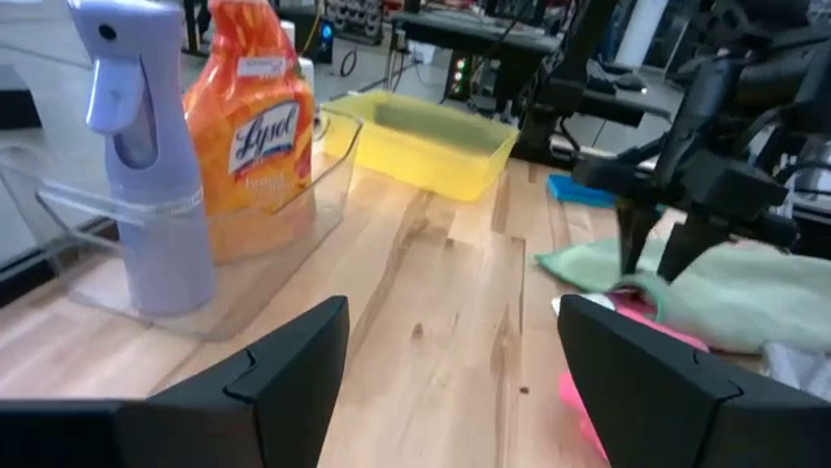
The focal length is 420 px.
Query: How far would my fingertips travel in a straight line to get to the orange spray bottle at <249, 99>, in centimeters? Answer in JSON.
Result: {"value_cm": 27.3}
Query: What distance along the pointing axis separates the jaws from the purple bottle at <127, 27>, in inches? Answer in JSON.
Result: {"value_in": 5.2}
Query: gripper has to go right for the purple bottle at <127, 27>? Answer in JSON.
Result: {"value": false}
